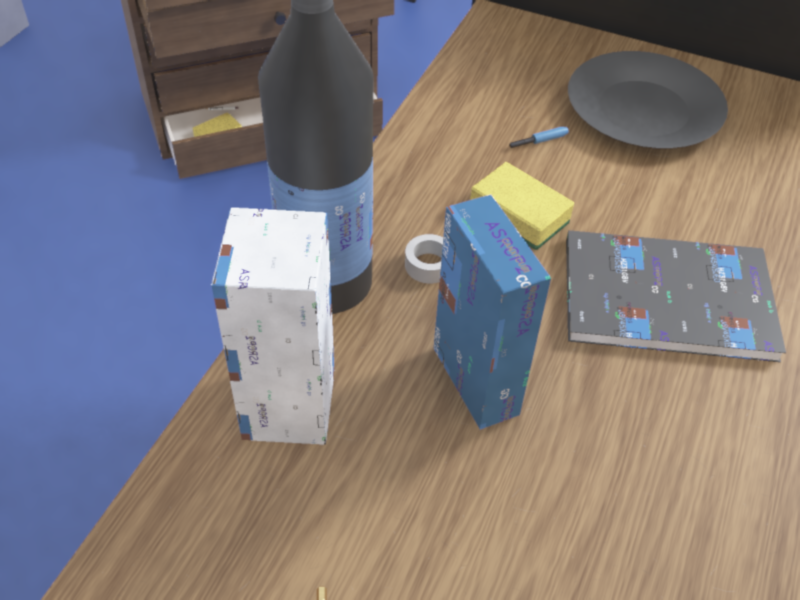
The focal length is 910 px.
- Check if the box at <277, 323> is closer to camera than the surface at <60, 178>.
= Yes
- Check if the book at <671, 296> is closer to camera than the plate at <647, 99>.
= Yes
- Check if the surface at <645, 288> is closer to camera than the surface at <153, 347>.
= Yes
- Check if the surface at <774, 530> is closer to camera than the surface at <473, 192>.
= Yes
